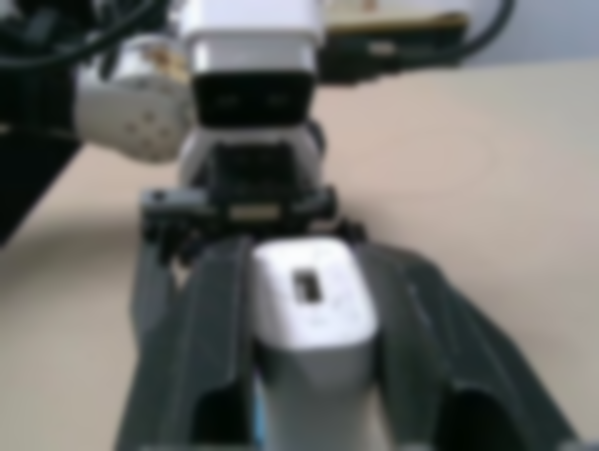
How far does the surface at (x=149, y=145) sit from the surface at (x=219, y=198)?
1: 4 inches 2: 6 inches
1
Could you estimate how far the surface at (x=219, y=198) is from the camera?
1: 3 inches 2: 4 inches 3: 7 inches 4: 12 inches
3
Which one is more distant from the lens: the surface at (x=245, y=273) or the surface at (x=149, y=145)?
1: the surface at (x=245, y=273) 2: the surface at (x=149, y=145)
2
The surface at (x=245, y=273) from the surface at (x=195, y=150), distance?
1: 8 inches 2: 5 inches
2
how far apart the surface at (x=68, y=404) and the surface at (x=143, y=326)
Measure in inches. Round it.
2 inches
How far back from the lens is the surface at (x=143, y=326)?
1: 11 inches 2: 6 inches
2
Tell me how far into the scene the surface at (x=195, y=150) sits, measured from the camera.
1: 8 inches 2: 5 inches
1
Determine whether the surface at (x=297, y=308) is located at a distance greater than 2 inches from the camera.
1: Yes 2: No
1
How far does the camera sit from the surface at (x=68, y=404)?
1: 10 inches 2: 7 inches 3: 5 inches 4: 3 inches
2
